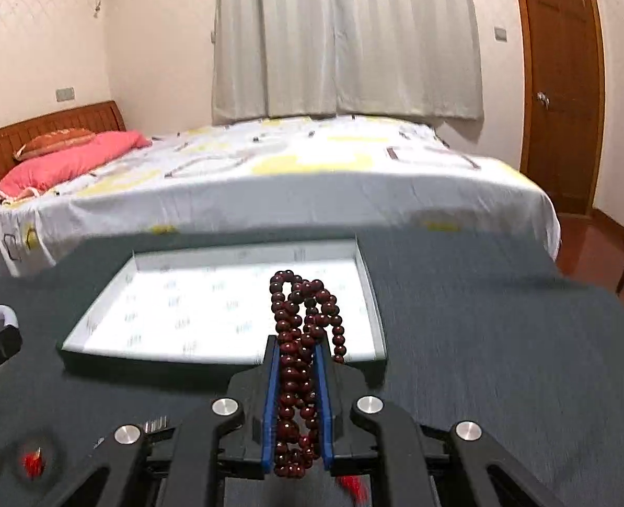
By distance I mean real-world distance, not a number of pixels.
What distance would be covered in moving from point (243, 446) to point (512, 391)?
25.3 cm

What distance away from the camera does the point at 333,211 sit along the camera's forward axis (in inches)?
23.06

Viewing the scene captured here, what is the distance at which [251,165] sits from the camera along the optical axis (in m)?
0.70

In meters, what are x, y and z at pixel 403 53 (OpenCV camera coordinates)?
(0.542, -1.162, 1.545)

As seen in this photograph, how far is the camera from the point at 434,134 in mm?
1494

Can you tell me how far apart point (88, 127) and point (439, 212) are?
2.18 m

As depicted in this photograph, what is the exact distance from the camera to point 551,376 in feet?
0.72

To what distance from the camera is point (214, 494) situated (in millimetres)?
48

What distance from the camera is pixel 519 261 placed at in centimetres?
40.6

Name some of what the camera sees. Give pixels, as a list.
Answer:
- dark red bead bracelet (300,332)

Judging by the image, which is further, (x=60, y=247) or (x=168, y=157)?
(x=168, y=157)

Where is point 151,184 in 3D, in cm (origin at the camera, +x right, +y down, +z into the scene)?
(-37.7, -16.6, 67.8)

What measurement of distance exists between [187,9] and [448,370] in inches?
93.92

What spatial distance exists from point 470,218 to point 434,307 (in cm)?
30.9

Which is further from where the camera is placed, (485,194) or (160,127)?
(160,127)

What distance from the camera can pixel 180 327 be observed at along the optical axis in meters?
0.32

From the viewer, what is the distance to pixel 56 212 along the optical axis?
688 mm

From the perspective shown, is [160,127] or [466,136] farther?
[160,127]
